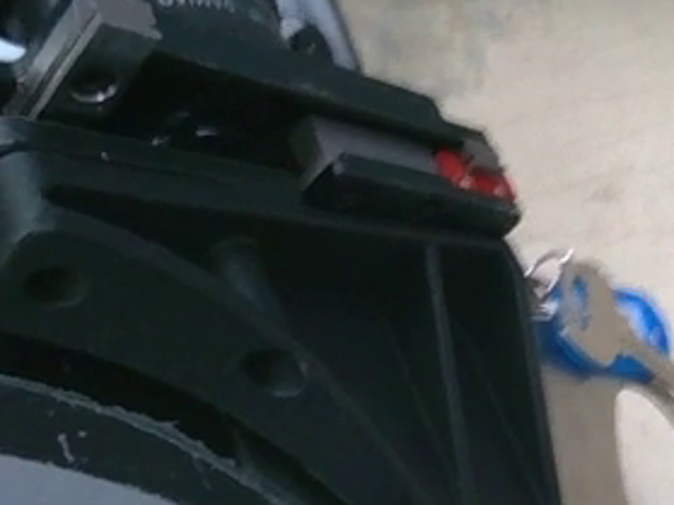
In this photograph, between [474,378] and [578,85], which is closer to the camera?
[474,378]

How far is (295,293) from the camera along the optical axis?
0.554ft

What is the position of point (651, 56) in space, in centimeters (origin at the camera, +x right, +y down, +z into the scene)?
(15.2, -9.5, 50.3)

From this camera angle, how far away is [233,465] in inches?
6.58

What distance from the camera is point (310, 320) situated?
16.7 centimetres

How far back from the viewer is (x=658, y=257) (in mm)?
476

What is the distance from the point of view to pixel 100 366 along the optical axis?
0.161m

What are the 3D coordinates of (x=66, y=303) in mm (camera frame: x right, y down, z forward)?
(-34, 7, 142)

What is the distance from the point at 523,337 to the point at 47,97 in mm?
95

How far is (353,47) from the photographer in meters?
0.617

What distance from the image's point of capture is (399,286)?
7.18 inches

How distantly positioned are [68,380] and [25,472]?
55.8 centimetres

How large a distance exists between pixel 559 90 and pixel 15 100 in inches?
16.50

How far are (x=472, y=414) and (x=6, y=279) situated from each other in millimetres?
83

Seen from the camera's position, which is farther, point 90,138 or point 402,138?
point 402,138

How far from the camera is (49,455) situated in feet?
0.548

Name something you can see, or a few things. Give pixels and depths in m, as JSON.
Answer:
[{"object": "blue-tagged key", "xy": [607, 327], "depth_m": 0.249}]
